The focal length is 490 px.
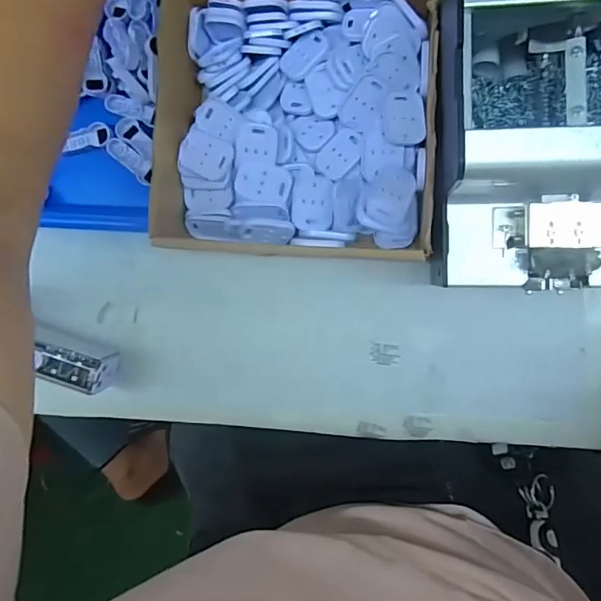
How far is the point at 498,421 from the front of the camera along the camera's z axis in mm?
373

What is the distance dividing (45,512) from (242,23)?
1306 millimetres

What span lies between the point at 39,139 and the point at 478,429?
0.342m

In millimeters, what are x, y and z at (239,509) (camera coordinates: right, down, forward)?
(-50, 174, 432)

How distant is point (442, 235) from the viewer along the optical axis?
29.7cm

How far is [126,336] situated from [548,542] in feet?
1.303

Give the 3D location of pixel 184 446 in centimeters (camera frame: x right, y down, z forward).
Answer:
(-11.2, 14.0, 49.9)

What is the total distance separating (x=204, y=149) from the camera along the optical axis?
0.347 metres

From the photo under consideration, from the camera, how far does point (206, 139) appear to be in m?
0.348

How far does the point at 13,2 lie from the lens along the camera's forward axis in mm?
219

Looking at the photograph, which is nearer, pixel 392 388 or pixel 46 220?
pixel 392 388

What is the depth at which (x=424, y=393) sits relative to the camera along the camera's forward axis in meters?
0.376

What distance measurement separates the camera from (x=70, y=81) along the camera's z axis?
10.23 inches

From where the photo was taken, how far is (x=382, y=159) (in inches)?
13.32

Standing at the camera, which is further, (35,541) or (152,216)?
(35,541)

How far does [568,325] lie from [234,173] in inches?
10.62

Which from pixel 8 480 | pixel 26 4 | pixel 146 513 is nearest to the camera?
pixel 8 480

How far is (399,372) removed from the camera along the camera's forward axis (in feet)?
1.238

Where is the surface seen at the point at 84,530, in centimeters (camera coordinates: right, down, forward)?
(-52.7, 55.9, 129.3)

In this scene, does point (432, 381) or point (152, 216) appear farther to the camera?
point (432, 381)

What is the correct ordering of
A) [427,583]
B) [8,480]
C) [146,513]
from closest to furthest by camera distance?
[8,480]
[427,583]
[146,513]

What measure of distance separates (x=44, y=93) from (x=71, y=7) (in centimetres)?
4.9

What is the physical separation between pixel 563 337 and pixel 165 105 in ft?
1.084
